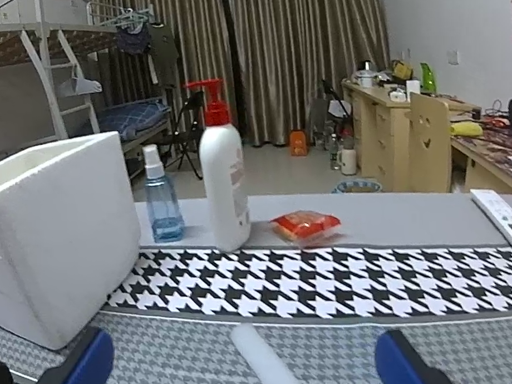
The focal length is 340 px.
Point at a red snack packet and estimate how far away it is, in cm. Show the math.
Location: (305, 227)
Opposite edges: (274, 228), (336, 228)
Apparent span = 336 − 274 = 62 px
True span ≈ 7.8 cm
Distance from the camera = focal length × true span / apparent span = 340 × 7.8 / 62 = 42.8 cm
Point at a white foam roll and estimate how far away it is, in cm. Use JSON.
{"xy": [271, 371], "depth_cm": 23.2}
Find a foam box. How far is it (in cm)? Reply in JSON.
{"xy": [40, 232], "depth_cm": 25.1}
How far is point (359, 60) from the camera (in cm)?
318.7
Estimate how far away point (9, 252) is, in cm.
22.3
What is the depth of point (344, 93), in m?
3.33
